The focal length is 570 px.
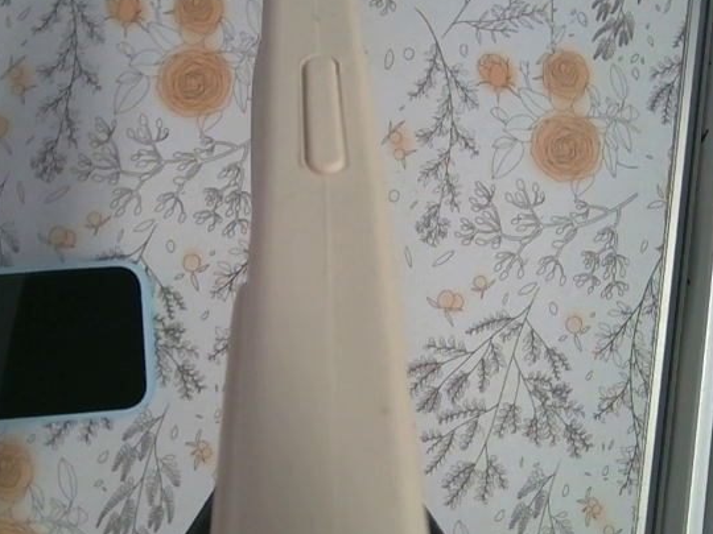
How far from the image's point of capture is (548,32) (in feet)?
1.069

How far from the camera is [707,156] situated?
332mm

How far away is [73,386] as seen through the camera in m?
0.263

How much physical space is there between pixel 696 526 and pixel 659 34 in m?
0.267

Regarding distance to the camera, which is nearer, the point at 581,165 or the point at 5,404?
the point at 5,404

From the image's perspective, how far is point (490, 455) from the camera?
0.302m

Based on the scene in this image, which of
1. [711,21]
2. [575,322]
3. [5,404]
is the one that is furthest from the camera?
[711,21]

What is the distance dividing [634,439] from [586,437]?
0.026 meters

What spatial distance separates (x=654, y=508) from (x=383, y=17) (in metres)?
0.298

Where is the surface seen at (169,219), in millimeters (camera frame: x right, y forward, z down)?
(-97, 288, -25)

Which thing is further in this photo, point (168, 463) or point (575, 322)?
point (575, 322)

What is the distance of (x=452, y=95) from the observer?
1.033 ft

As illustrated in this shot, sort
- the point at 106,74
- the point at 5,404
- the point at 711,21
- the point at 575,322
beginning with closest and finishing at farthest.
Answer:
the point at 5,404
the point at 106,74
the point at 575,322
the point at 711,21

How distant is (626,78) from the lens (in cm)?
33.0

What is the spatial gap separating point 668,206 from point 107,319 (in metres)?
0.303

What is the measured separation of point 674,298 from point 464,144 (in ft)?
0.462

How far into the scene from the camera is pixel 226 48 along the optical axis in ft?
0.980

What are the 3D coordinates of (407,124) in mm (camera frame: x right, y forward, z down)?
(26, 310, -76)

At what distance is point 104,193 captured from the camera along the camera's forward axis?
0.284 metres

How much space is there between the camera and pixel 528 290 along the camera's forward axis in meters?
0.312

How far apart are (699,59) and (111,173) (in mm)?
330

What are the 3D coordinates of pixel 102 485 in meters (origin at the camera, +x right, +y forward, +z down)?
(-0.127, 0.273, 0.109)

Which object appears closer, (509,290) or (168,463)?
(168,463)
